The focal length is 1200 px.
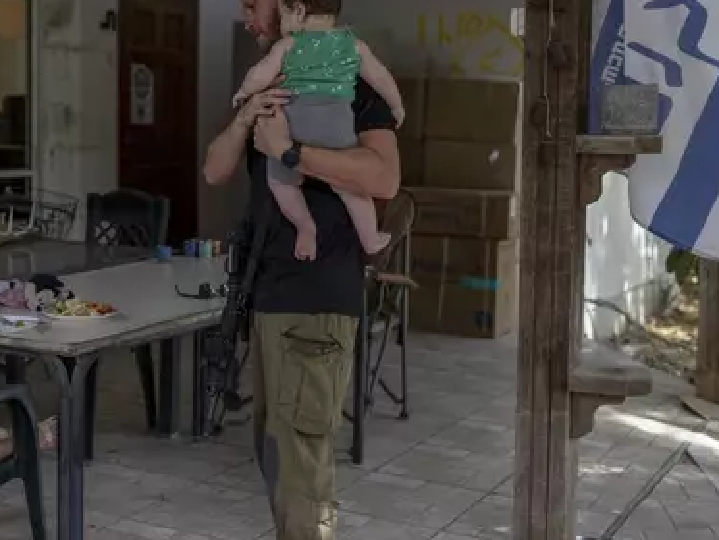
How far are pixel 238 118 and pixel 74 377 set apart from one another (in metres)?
0.74

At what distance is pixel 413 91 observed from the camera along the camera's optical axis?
789 cm

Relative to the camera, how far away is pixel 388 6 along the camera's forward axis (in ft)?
29.6

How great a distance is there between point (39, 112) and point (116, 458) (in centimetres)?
308

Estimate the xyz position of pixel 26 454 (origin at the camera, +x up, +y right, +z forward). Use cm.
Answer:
(-45, -81, 288)

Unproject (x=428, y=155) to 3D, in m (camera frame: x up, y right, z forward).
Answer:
(0.74, 0.45, 7.81)

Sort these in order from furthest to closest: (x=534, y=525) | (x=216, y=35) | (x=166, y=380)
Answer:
1. (x=216, y=35)
2. (x=166, y=380)
3. (x=534, y=525)

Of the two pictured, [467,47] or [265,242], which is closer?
[265,242]

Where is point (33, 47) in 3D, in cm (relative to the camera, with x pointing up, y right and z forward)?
(130, -190, 686)

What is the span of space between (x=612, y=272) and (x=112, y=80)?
3.69 m

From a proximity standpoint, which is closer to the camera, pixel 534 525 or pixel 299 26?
pixel 299 26

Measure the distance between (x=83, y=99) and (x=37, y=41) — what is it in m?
0.51

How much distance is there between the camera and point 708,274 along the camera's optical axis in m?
5.98

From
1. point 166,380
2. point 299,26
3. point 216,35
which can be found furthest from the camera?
point 216,35

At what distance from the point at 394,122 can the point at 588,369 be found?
2.81 ft

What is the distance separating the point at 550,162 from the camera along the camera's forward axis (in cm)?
310

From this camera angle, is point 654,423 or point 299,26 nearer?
point 299,26

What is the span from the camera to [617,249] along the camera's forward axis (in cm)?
863

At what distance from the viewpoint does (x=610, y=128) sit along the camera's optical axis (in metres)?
3.00

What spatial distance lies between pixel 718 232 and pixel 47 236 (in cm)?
343

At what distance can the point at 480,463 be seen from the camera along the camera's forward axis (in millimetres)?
4703

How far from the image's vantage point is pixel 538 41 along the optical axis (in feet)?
10.1

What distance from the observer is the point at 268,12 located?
285 cm
